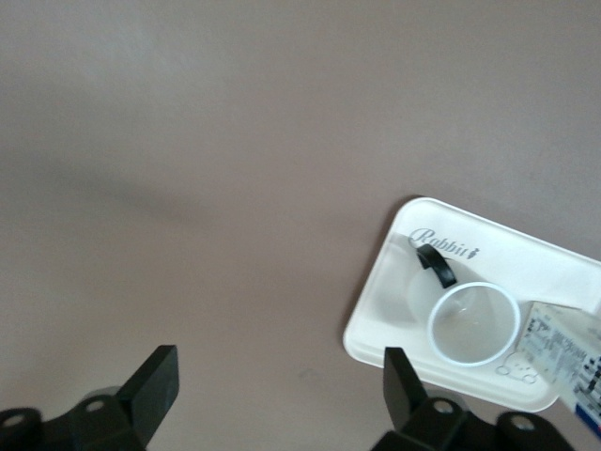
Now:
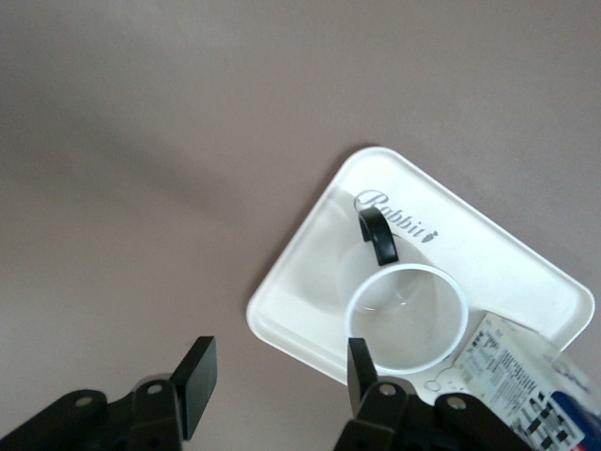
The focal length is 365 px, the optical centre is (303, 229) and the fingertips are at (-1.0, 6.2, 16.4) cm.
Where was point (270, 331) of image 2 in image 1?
[365, 352]
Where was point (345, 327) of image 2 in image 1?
[428, 338]
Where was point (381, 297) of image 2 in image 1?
[447, 307]
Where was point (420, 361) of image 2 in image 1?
[490, 352]
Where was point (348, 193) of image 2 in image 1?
[403, 235]
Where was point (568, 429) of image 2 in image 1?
out of view
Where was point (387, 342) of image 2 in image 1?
[460, 343]
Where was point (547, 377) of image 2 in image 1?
[594, 346]
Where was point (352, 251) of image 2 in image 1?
[416, 278]
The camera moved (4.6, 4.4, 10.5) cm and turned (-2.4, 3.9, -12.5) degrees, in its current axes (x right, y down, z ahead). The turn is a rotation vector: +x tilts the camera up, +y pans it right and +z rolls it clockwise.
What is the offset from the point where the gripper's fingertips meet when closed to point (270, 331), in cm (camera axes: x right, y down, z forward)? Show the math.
In image 1: (365, 352)
Lens distortion: small
With the camera's turn undone = (365, 352) rotated by (2.4, -3.9, 12.5) degrees = (313, 342)
Shift in x = 313 - 270 = 43 px
Pixels from centre = 313 - 303 = 10 px
Depth = (focal length * move right - pixels from centre * move ahead) / shift = (365 * 4.6 - 10 * 10.5) / 43 = (1679 - 105) / 43 = 1574 / 43 = 36.6 cm
Right of the camera = (x - centre x) * depth / focal length = (270 - 303) * 36.6 / 365 = -3.3 cm
Down from the camera = (y - centre y) * depth / focal length = (331 - 229) * 36.6 / 365 = 10.2 cm
From the fingertips = (right, down, depth) - fingertips = (-3.3, 10.2, 36.6) - (-1.0, 6.2, 16.4) = (-2.3, 4.0, 20.2) cm
Between the fingers? no
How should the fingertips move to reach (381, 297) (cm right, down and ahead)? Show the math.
In image 1: (447, 307)
Lens distortion: small, but the point shifts too little to triangulate reliably
Estimated depth ~ 36.2 cm
Right of the camera = (x - centre x) * depth / focal length = (381 - 303) * 36.2 / 365 = 7.7 cm
Down from the camera = (y - centre y) * depth / focal length = (297 - 229) * 36.2 / 365 = 6.7 cm
From the fingertips = (right, down, depth) - fingertips = (7.7, 6.7, 36.2) - (-1.0, 6.2, 16.4) = (8.7, 0.5, 19.8) cm
Between the fingers? no
